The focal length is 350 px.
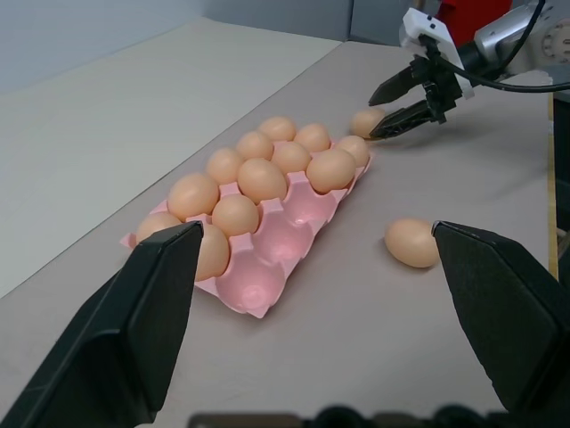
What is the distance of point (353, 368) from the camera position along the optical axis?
0.23 meters

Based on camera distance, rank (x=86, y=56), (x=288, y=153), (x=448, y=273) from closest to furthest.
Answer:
1. (x=448, y=273)
2. (x=288, y=153)
3. (x=86, y=56)

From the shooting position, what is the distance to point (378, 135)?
41.1cm

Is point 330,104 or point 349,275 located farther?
point 330,104

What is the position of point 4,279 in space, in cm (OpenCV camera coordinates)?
(-23.1, 5.2, 28.4)

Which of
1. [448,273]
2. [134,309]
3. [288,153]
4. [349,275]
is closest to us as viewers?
[134,309]

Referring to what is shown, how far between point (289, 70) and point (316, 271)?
17.51 inches

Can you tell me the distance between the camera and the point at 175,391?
21.7cm

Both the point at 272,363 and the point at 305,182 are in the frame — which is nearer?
the point at 272,363

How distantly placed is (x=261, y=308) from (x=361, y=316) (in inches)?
2.98

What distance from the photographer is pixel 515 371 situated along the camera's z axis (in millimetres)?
69

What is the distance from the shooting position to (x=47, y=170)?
40.1 cm

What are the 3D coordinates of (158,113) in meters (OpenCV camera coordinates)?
(-0.182, -0.148, 0.501)

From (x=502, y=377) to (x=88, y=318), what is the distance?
83mm

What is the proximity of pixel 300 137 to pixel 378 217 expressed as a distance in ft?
0.39

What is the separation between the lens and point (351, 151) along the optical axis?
1.153ft

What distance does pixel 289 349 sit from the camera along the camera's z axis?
0.24m

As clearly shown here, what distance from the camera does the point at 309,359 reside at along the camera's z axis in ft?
0.76

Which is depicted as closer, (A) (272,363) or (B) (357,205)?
(A) (272,363)

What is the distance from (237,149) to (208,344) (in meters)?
0.20

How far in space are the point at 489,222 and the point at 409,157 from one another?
0.12m

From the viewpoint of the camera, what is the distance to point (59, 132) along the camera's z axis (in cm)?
46.9

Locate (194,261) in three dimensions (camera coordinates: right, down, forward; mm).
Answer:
(-24, 12, 95)
